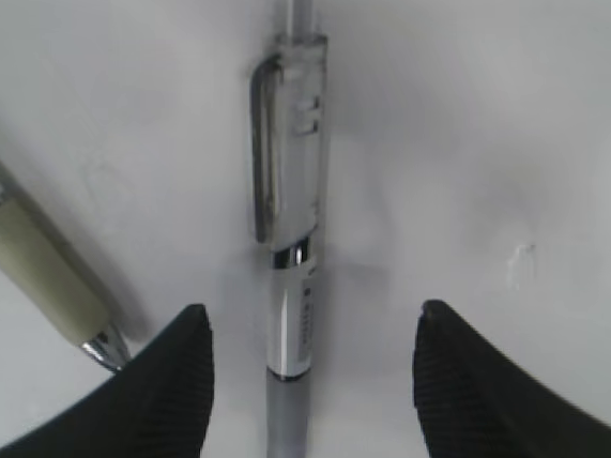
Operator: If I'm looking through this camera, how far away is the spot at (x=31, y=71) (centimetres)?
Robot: 11.2 cm or so.
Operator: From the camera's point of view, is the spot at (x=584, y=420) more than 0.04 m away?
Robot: yes
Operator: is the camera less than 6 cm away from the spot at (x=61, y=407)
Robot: no
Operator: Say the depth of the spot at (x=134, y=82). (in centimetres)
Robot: 11.4 cm.
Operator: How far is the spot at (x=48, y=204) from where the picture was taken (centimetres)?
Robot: I'd estimate 12.6 cm.
